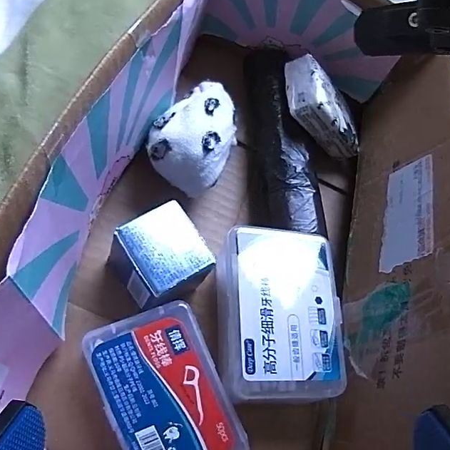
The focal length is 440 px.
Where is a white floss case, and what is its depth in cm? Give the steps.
Location: (281, 313)
Edge pixels: (277, 228), (283, 401)
Size in the image = √((283 - 277)² + (401 - 228)²) = 173 px
Actual size ≈ 8.7 cm
Distance from the camera = focal length × actual size / size in the image = 440 × 8.7 / 173 = 22.1 cm
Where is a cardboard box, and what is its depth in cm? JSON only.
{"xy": [409, 245], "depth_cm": 20.9}
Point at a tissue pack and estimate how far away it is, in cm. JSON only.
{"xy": [320, 106], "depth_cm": 24.2}
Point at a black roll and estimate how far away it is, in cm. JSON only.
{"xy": [281, 145], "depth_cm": 25.7}
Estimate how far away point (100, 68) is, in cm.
14.2
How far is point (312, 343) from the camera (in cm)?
20.8
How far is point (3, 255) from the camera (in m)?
0.118
